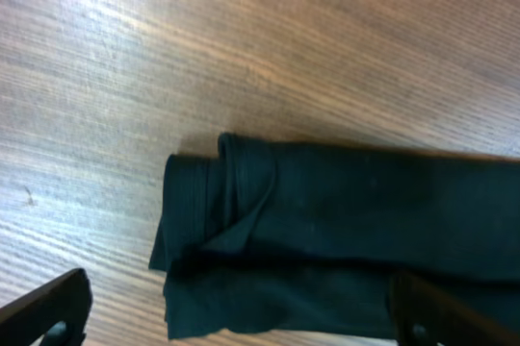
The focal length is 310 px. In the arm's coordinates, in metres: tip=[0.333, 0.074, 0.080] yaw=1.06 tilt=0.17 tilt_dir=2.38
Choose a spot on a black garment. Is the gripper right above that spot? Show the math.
Black garment: at (297, 219)
Spot straight below the gripper: (233, 190)
Gap right in the image ≈ 0.038 m
Gap up in the image ≈ -0.019 m
Image right, in the arm's axes = (cos(yaw), sin(yaw)) = (cos(1.06), sin(1.06)) = (0.489, 0.872)
Image up, in the arm's axes = (-sin(yaw), cos(yaw)) = (-0.872, 0.489)
Move = gap right · image right + gap up · image up = 0.038 · (0.489, 0.872) + (-0.019) · (-0.872, 0.489) = (0.035, 0.024) m
Goal = tip + move = (0.333, 0.074) + (0.035, 0.024) = (0.368, 0.098) m
Length of the move = √(0.035² + 0.024²) = 0.042 m
Lined up (within 0.02 m)? 0.042 ≥ 0.02, so no
